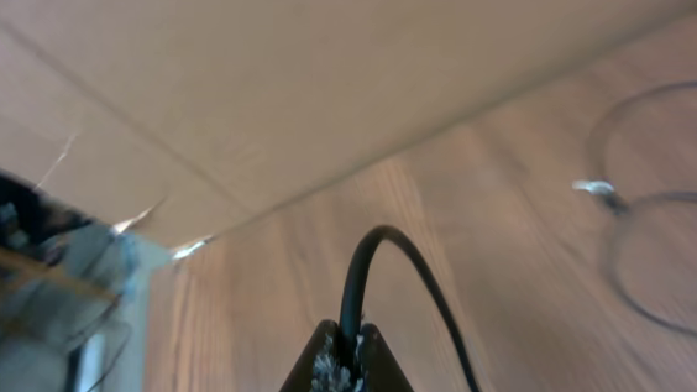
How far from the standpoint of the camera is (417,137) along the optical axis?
53.0 centimetres

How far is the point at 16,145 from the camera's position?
411 mm

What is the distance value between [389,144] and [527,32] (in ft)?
0.664

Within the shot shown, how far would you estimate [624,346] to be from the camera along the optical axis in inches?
13.23

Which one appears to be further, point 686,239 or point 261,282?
point 261,282

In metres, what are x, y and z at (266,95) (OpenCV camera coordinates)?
(-0.087, -0.107, 0.430)

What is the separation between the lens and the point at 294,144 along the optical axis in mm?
491

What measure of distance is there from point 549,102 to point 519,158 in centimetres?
8.7

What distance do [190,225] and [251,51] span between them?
0.285 m

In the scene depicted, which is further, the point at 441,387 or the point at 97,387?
the point at 97,387

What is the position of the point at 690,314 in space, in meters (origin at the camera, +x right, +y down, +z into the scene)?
(0.288, 0.100, 0.329)

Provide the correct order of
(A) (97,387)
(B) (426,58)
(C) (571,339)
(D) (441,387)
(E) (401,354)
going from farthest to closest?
(A) (97,387)
(B) (426,58)
(E) (401,354)
(D) (441,387)
(C) (571,339)

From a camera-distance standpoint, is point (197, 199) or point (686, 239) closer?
point (686, 239)

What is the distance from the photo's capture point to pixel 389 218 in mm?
492

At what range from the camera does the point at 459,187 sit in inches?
18.71

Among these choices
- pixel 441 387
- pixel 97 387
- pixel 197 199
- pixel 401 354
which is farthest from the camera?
pixel 97 387

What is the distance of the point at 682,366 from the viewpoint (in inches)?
12.39

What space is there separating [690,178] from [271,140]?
0.436 meters

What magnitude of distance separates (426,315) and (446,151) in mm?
207

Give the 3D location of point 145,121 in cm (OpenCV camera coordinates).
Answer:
(-21.3, -7.8, 42.2)

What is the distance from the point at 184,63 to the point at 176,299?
33.9cm

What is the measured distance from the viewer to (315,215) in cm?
53.9

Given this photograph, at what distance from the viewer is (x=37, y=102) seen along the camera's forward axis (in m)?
0.381
